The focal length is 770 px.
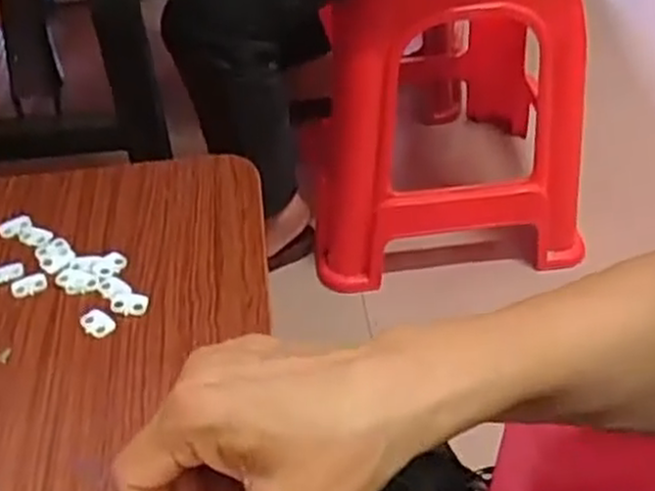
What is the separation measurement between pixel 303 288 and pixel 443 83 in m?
0.483

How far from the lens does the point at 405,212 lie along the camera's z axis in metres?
1.031

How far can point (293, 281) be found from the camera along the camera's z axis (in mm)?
1106

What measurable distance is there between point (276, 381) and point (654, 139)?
1.896 meters

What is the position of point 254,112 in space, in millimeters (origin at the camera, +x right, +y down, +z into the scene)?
(-98, -177, 1025)

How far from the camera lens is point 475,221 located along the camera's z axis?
1.052 metres

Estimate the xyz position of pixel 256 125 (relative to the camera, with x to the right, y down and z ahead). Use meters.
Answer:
(-0.099, -0.166, 1.062)

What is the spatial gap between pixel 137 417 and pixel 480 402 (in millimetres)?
162

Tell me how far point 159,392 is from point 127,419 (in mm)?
19

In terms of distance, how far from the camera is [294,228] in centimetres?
113.9

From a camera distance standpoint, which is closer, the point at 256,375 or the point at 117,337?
the point at 256,375

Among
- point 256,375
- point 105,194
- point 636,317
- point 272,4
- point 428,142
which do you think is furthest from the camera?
point 428,142

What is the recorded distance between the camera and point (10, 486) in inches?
13.35

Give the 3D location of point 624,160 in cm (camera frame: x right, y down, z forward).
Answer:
(74.0, -21.2, 193.9)

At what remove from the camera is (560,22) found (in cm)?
93.9

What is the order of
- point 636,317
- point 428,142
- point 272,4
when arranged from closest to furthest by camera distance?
point 636,317, point 272,4, point 428,142

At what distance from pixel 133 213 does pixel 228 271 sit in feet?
0.249

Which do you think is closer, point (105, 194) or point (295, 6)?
point (105, 194)

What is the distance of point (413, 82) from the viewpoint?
4.363 feet

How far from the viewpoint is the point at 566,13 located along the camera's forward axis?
0.932 m

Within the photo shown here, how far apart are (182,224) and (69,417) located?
0.133 metres

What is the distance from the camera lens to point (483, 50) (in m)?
1.297

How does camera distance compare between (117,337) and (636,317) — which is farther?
(117,337)
